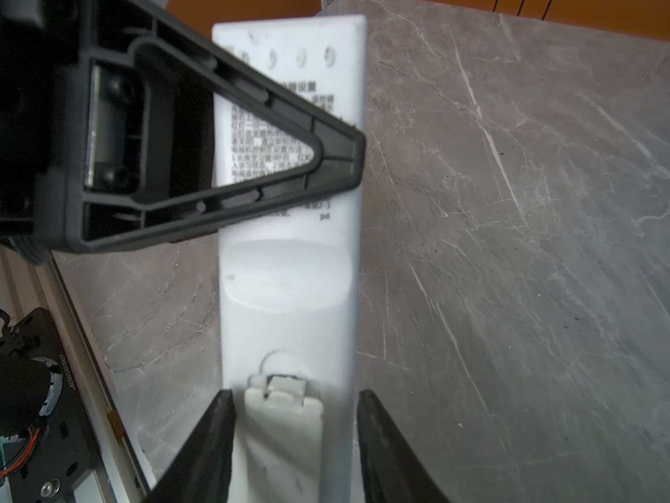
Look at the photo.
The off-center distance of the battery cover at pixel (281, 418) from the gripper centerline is 0.5 cm left.
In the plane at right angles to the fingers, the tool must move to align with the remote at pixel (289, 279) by 0.2 cm left and 3.6 cm up.
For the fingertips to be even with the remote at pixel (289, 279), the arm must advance 1.6 cm.
